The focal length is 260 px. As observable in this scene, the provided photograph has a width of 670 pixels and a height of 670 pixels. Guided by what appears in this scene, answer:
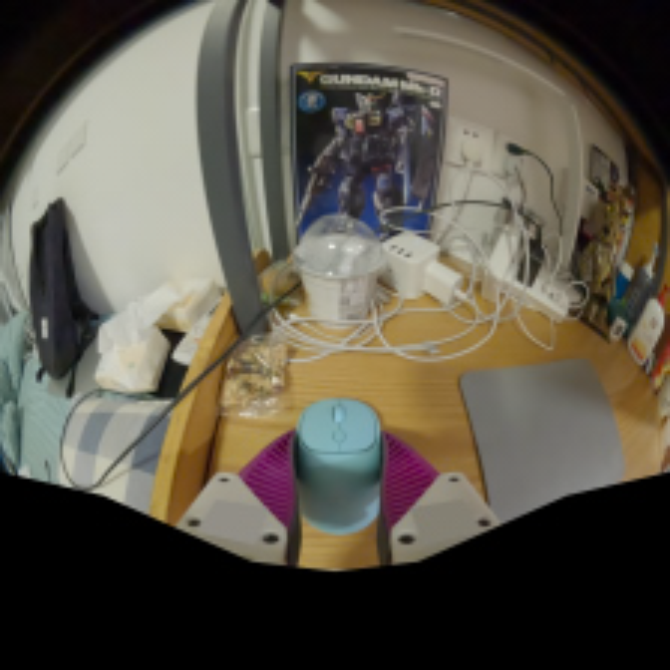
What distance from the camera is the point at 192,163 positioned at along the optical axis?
35.0cm

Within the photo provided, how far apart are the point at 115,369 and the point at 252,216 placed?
1.309 ft

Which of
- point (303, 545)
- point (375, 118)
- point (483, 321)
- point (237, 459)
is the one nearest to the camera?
point (303, 545)

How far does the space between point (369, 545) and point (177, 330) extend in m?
0.521

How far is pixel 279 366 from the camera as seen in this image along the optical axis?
0.902ft

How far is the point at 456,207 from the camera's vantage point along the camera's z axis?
430 mm

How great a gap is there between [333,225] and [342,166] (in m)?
0.112

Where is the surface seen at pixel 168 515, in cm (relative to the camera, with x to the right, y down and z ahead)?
(-13.0, 14.2, 13.1)

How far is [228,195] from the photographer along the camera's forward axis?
0.658 feet

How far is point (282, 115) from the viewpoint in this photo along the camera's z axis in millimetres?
285

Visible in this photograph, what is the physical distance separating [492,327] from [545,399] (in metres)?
0.135

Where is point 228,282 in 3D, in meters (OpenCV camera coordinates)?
(-0.118, -0.057, 0.269)

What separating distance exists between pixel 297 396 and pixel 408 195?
1.068 feet

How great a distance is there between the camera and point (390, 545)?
6.0cm

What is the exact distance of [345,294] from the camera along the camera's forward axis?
29.7cm

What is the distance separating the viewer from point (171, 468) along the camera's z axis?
0.159 m

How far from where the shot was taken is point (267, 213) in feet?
1.339

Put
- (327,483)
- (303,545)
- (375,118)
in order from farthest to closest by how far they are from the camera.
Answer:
(375,118)
(303,545)
(327,483)

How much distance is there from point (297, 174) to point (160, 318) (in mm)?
390

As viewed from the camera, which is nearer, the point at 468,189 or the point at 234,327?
the point at 234,327

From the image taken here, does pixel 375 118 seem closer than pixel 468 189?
Yes

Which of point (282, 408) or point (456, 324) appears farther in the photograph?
point (456, 324)

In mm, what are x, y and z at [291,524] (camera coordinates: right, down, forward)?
(-15, 67, 72)
